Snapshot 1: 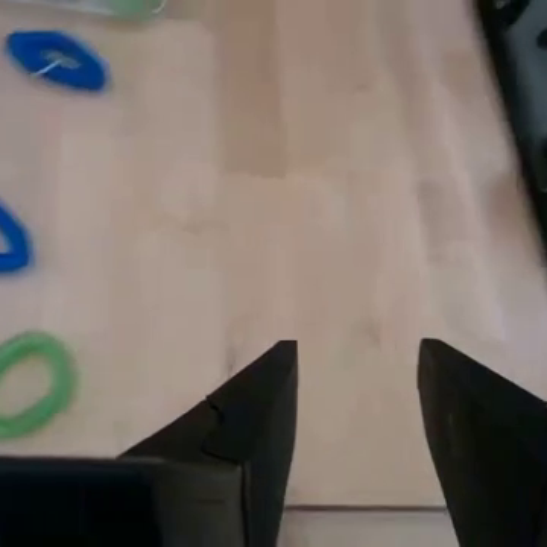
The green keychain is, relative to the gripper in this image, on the left.
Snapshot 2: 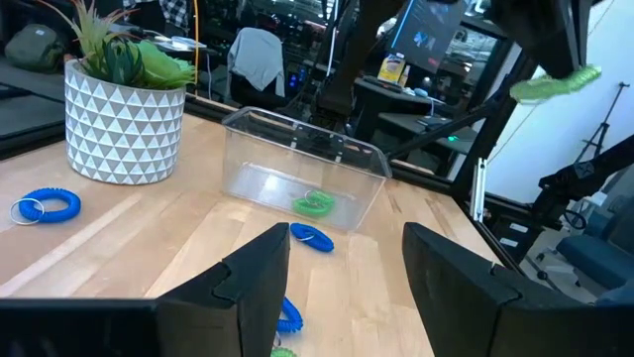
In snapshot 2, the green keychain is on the right.
